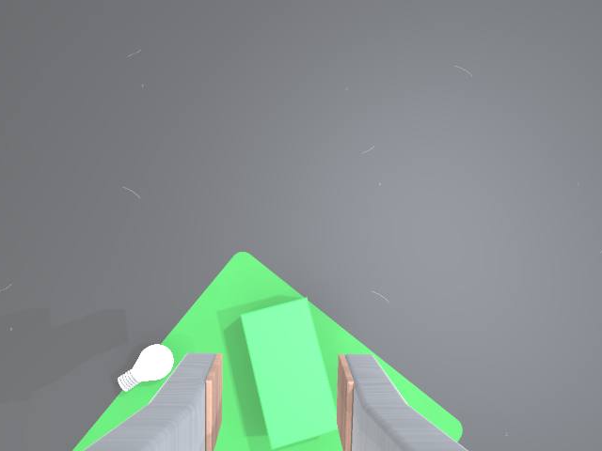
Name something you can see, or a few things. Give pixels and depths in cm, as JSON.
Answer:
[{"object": "block", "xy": [290, 373], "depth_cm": 28.8}, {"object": "bulb", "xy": [148, 366], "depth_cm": 29.2}]

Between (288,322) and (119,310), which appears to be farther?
(119,310)

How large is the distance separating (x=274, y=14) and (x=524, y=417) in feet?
1.273

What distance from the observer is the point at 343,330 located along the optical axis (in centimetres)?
32.9

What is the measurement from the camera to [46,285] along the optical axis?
0.321 m

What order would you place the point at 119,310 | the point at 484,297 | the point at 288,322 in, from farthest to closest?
the point at 484,297, the point at 119,310, the point at 288,322

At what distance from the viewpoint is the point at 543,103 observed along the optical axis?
377 mm

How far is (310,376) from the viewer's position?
0.947 feet

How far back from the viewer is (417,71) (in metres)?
0.375

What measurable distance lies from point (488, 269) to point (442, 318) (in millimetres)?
57

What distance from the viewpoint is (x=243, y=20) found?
373 millimetres

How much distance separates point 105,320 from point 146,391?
0.060 metres

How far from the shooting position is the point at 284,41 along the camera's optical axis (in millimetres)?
372

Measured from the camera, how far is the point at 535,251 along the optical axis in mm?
352

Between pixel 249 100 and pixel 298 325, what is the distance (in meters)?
0.191

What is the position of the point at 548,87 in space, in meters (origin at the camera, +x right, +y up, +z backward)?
(0.220, 0.122, -0.381)

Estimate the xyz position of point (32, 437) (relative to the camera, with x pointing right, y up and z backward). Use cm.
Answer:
(-19.0, -15.0, -30.1)

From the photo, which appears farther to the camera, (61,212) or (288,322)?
(61,212)
